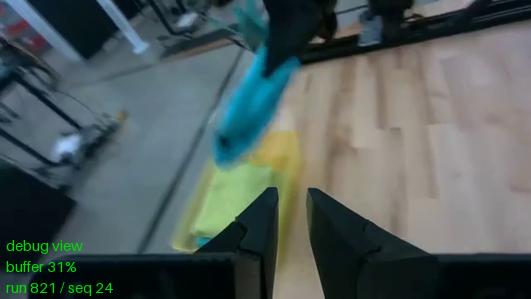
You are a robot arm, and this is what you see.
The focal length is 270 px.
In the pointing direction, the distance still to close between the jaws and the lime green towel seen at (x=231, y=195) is 33.7 centimetres.
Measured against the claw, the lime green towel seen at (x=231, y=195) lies left.
